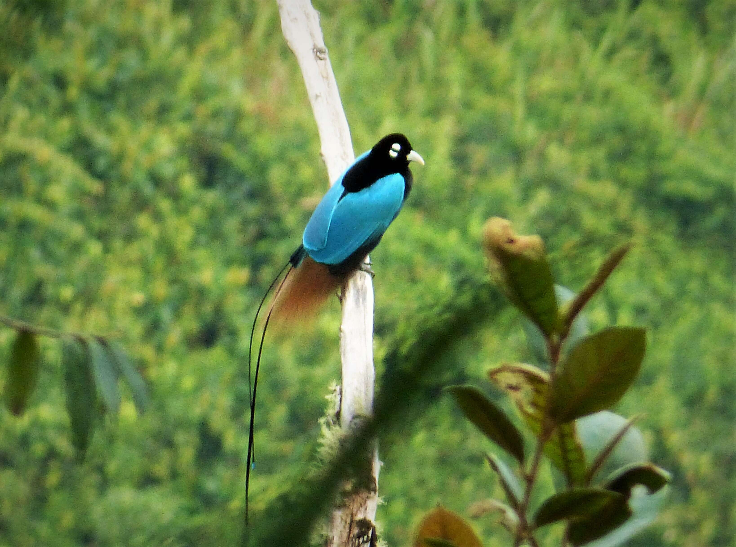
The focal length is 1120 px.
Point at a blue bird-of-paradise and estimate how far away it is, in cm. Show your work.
Location: (336, 242)
Edge pixels: (245, 504), (401, 135)
Apparent size = √((401 − 245)² + (504 − 135)²) = 401 px
Real size ≈ 57.3 cm
Depth = focal length × real size / apparent size = 1120 × 57.3 / 401 = 160.0 cm
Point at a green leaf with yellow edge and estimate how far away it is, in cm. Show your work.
Location: (533, 411)
Edge pixels: (507, 364), (584, 479)
Apparent size = √((584 − 507)² + (479 − 364)²) = 138 px
Real size ≈ 10.7 cm
Depth = focal length × real size / apparent size = 1120 × 10.7 / 138 = 86.8 cm
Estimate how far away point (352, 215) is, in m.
1.599
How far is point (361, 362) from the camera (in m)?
1.459
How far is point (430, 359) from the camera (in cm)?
70.8
